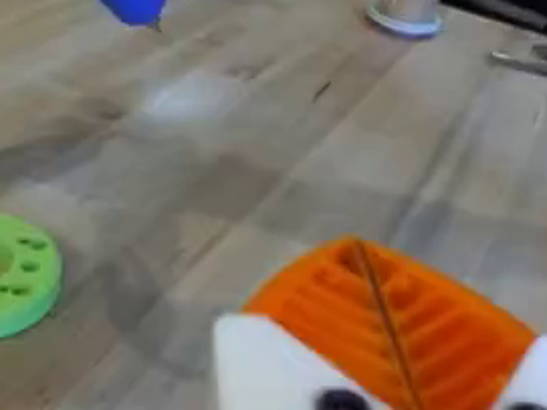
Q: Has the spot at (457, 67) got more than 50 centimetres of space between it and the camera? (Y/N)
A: Y
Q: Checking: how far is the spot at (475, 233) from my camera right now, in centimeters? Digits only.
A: 53.1
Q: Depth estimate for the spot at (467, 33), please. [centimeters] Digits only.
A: 86.6
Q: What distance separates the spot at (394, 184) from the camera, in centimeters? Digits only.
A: 56.4
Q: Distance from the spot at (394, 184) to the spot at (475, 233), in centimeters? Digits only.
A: 6.9
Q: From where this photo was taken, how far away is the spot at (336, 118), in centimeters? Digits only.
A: 63.8
